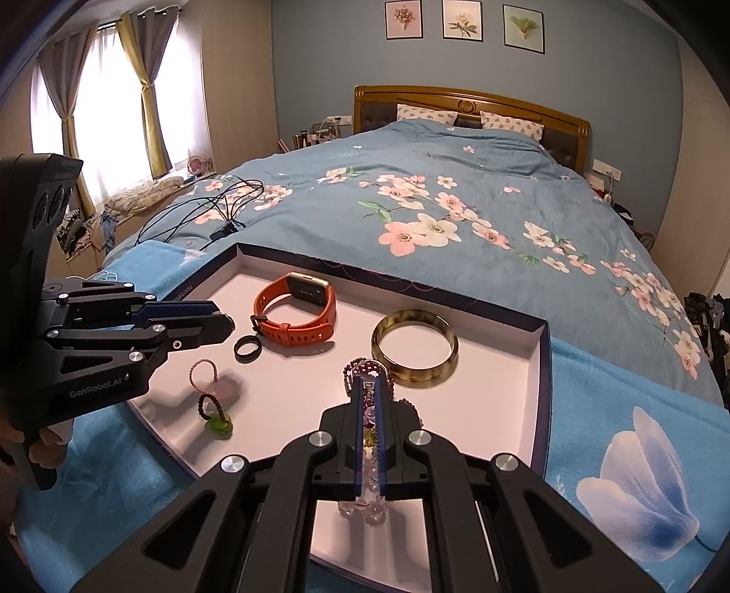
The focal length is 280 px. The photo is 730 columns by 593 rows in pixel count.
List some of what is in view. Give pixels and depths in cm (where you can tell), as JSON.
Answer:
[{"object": "green pendant charm", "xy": [219, 424], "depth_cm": 14.6}, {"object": "orange watch", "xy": [297, 314], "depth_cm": 22.8}, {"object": "amber bangle", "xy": [413, 349]}, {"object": "black ring", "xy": [247, 347]}, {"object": "clear bead bracelet", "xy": [367, 504]}]

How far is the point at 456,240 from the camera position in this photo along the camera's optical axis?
0.45 metres

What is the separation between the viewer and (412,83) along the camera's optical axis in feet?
5.14

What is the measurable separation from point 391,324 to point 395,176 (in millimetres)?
587

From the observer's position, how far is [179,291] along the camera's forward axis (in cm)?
21.7

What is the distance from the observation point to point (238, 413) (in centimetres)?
16.1

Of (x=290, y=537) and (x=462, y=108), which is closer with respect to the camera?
(x=290, y=537)

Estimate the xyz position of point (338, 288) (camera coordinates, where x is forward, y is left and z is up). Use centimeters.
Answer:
(23.7, 2.4, 2.3)

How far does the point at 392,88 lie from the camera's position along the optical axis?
1.61 m

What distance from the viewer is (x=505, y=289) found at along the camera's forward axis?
35.8cm

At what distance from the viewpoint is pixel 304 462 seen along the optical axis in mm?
67

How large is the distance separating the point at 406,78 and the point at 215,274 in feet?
7.38

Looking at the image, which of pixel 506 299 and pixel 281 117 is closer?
pixel 506 299

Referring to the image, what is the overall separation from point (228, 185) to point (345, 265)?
933mm

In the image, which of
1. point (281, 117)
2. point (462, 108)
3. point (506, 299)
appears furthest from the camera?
point (281, 117)

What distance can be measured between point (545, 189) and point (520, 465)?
116.4 cm

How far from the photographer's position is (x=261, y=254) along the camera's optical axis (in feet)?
0.86

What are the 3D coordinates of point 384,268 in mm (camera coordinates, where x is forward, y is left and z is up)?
(402, -26, 69)
